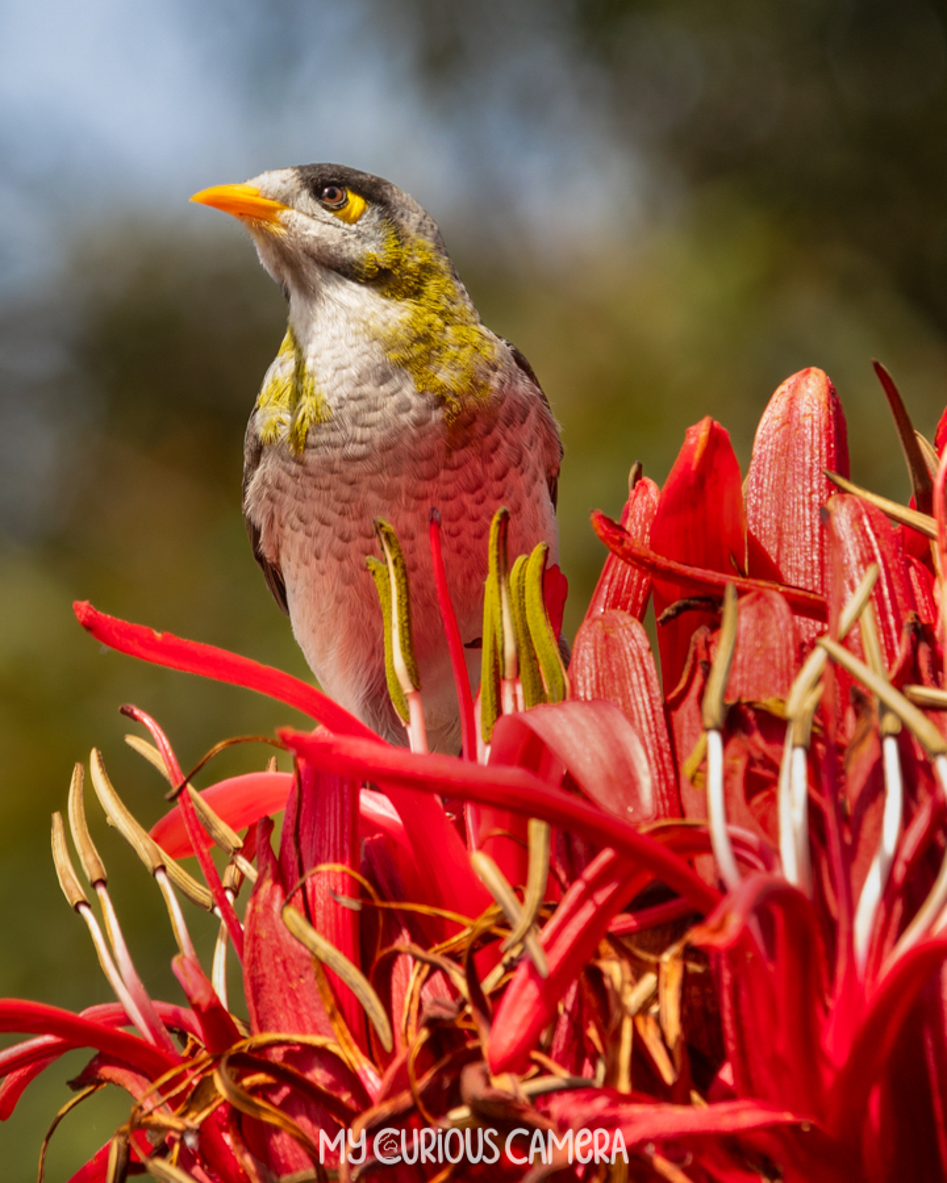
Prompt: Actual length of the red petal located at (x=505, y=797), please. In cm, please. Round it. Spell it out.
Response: Nine centimetres.

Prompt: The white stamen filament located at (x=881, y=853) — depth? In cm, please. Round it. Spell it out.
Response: Forty centimetres.

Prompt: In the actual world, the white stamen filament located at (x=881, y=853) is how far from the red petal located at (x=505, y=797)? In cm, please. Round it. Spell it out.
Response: Seven centimetres.

